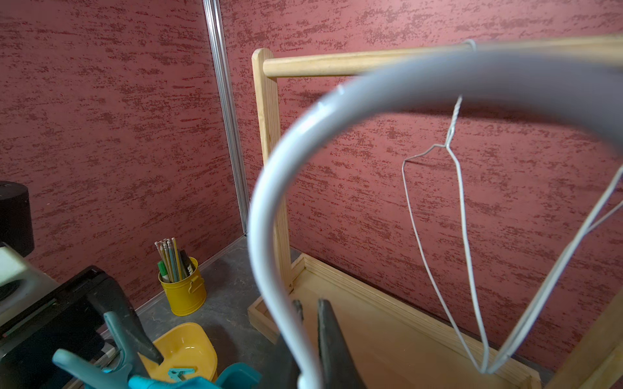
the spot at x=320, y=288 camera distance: 0.652 m
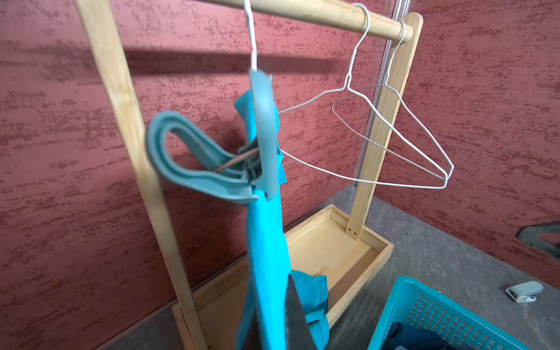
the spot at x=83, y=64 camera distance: 0.250 m
